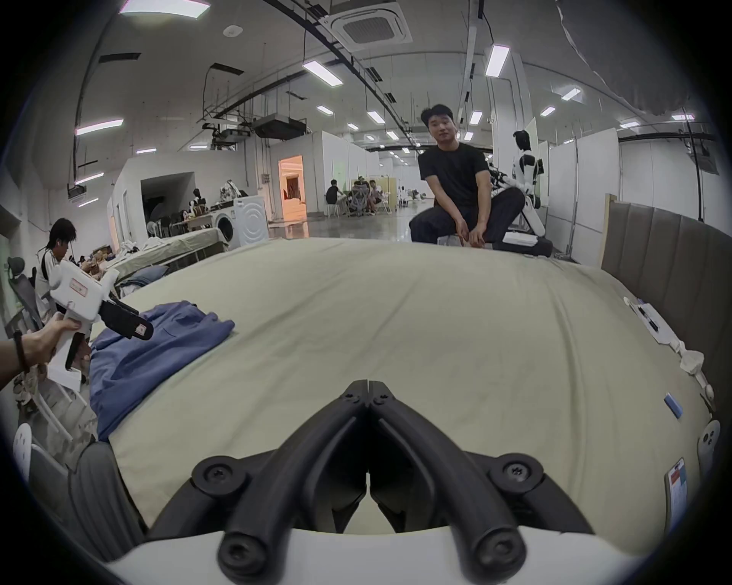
### Pixel (464,240) — depth? In m, please. Round it. Just the number.
1.1

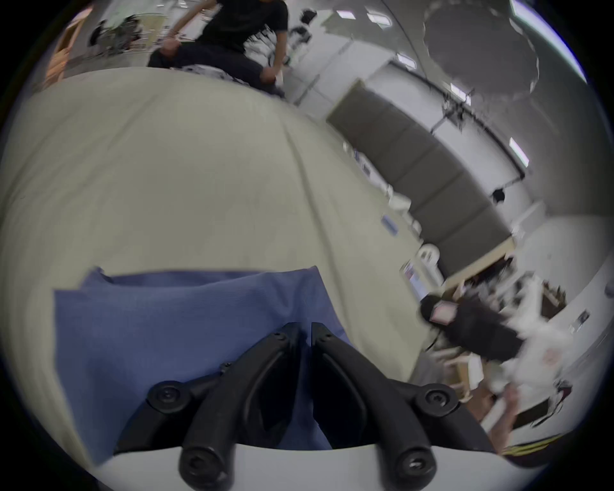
### Pixel (256,129) — depth? In m, please. Round it. Just the number.
0.3

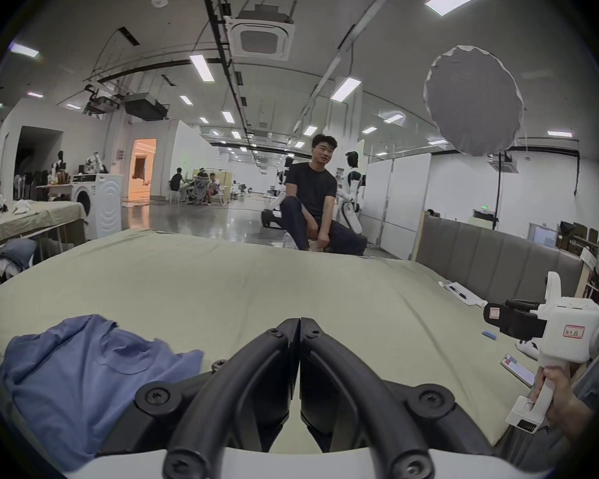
### Pixel (296,94) — depth? In m, please. Round it. Just the number.
5.7

